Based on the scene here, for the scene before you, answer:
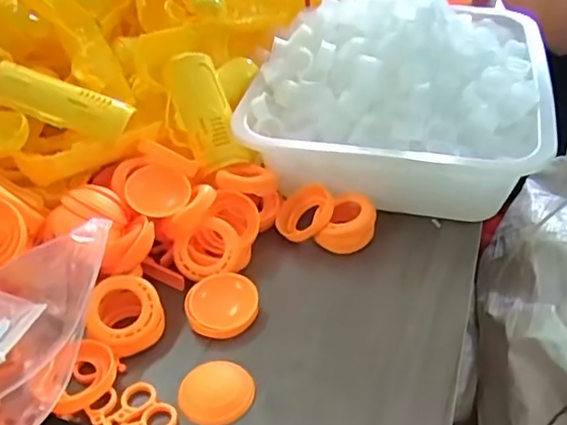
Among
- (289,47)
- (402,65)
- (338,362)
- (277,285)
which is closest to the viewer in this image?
(338,362)

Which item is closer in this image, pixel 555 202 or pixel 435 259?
pixel 435 259

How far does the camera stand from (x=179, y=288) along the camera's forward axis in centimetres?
53.4

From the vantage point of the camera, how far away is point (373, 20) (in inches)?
25.31

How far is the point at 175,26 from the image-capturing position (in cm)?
66.4

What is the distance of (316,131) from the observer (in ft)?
1.953

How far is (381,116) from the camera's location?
56.2cm

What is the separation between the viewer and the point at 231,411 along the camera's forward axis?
433 mm

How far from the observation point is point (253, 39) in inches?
27.43

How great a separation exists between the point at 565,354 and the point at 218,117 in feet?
1.244

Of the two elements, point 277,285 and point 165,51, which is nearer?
point 277,285

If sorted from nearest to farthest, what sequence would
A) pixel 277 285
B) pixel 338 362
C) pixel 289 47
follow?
pixel 338 362 < pixel 277 285 < pixel 289 47

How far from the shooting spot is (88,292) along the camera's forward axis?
47.9 cm

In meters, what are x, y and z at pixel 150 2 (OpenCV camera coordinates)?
(-0.143, -0.226, 0.671)

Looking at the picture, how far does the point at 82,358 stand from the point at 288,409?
162 millimetres

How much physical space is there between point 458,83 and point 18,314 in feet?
1.397

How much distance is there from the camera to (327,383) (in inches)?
18.26

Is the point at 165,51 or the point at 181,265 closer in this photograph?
the point at 181,265

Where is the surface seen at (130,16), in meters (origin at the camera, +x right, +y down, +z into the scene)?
(-0.183, -0.234, 0.746)

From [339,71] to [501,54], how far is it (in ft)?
0.626

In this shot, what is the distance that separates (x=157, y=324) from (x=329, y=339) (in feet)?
0.446

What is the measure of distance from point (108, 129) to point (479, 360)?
1.393 ft

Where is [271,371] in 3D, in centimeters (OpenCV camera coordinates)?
(-0.9, 12.0, 46.4)
